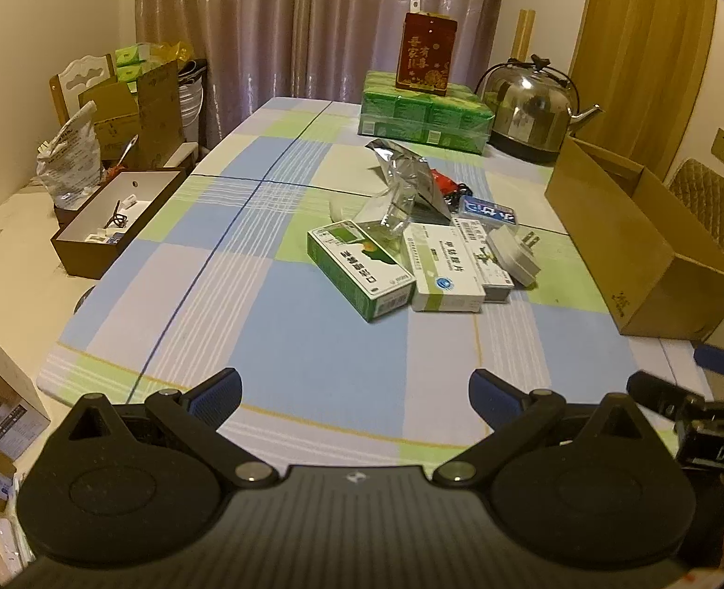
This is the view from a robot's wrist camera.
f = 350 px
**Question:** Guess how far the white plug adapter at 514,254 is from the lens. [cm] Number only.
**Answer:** 34.9

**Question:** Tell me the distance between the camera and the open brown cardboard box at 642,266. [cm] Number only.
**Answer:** 30.7

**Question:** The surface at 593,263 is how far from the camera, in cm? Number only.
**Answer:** 41.3

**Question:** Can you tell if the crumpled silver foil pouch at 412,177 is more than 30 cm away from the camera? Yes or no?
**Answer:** yes

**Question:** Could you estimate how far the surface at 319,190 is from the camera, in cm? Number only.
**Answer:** 47.7

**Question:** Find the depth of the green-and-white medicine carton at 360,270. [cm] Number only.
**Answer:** 32.1

